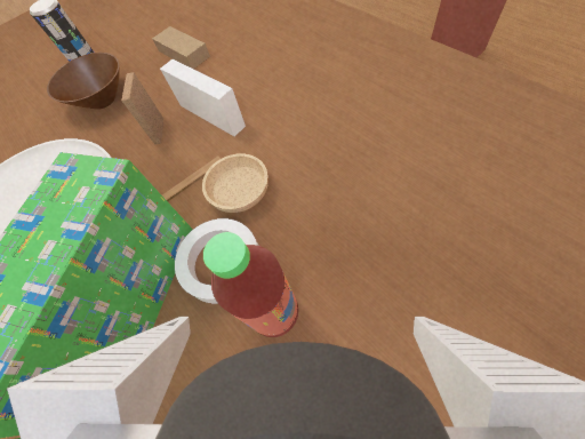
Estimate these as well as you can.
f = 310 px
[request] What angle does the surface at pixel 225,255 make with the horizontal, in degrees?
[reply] 0
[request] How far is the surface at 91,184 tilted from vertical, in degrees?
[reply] 90
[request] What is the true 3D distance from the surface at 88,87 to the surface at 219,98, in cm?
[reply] 35.7
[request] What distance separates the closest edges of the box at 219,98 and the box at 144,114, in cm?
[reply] 4.0
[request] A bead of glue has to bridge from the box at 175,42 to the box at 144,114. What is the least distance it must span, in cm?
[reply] 13.7
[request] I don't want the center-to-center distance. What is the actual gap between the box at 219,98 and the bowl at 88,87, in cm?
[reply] 10.8
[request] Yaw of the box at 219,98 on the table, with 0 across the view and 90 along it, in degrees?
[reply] 39
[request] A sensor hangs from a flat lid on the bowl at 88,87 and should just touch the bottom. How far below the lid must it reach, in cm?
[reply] 5.2
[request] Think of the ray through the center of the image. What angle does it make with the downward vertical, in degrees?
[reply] 29
